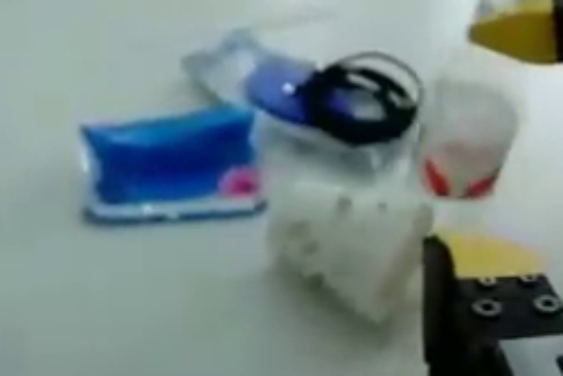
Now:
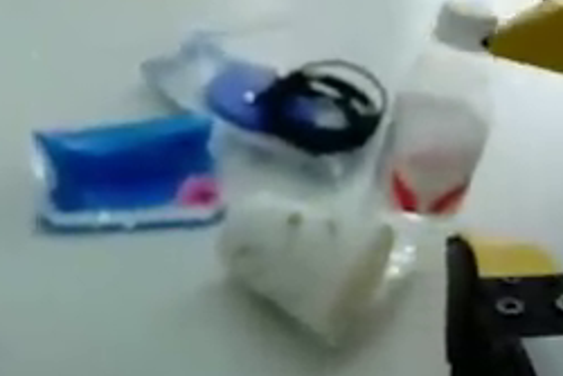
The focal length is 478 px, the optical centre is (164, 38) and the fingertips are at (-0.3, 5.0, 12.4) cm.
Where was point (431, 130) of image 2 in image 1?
[464, 120]
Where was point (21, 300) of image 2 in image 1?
[66, 290]
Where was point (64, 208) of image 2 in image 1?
[108, 200]
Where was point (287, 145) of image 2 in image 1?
[326, 136]
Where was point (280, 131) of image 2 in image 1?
[319, 123]
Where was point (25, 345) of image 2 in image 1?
[70, 334]
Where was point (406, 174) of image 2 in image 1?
[440, 162]
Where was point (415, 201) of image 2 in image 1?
[449, 188]
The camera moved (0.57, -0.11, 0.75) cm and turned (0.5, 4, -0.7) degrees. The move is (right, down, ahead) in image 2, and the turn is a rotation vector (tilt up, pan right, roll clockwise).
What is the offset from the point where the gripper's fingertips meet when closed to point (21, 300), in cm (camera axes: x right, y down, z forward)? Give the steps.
Same point in image 1: (66, 290)
Lens distortion: too large to triangulate
Estimated depth ≈ 24.2 cm
Right of the camera ≈ -8.4 cm
Down from the camera ≈ 15.4 cm
Offset = (right, down, depth) - fingertips = (-8.4, 15.4, 24.2) - (-0.3, 5.0, 12.4) = (-8.1, 10.4, 11.8) cm
Between the fingers? no
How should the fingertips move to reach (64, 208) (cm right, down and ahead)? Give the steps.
Same point in image 1: (108, 200)
Lens distortion: too large to triangulate
Estimated depth ≈ 30.7 cm
Right of the camera ≈ -6.9 cm
Down from the camera ≈ 11.6 cm
Offset = (right, down, depth) - fingertips = (-6.9, 11.6, 30.7) - (-0.3, 5.0, 12.4) = (-6.6, 6.6, 18.3) cm
Between the fingers? no
